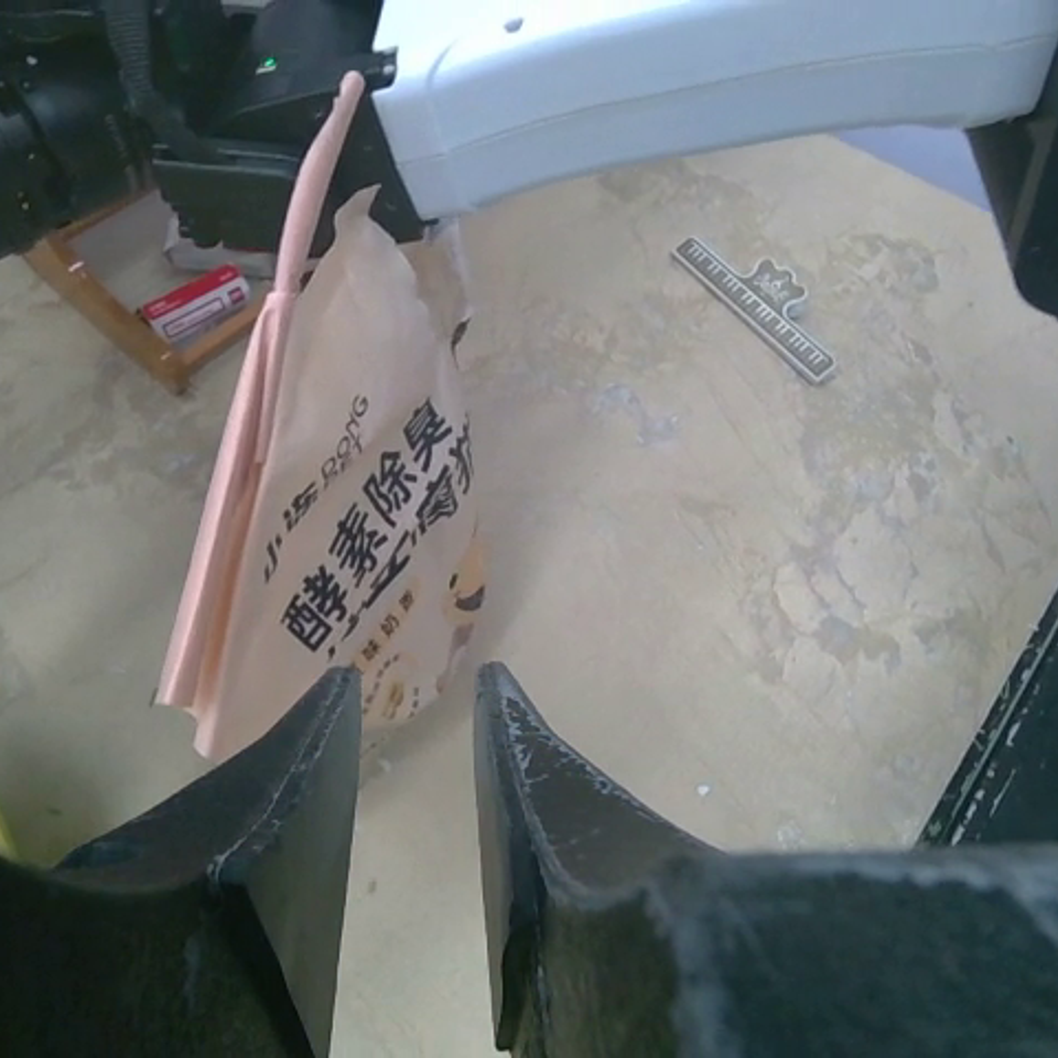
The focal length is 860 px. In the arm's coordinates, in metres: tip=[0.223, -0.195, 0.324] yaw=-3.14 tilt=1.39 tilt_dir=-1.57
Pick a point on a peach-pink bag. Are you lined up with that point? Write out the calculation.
Peach-pink bag: at (336, 556)
Going straight down, the gripper lands at: (440, 932)
Gap right in the picture ≈ -0.033 m
Gap up in the picture ≈ 0.088 m
Picture right, in the arm's axes = (cos(yaw), sin(yaw)) = (cos(-3.14), sin(-3.14)) = (-1.000, -0.002)
Picture up, in the arm's axes = (-sin(yaw), cos(yaw)) = (0.002, -1.000)
Move = gap right × picture right + gap up × picture up = -0.033 × (-1.000, -0.002) + 0.088 × (0.002, -1.000) = (0.033, -0.088) m
Goal = tip + move = (0.223, -0.195) + (0.033, -0.088) = (0.256, -0.283) m
Distance to move = √(0.033² + (-0.088)²) = 0.094 m
Lined up (within 0.02 m)? 0.094 ≥ 0.02, so no
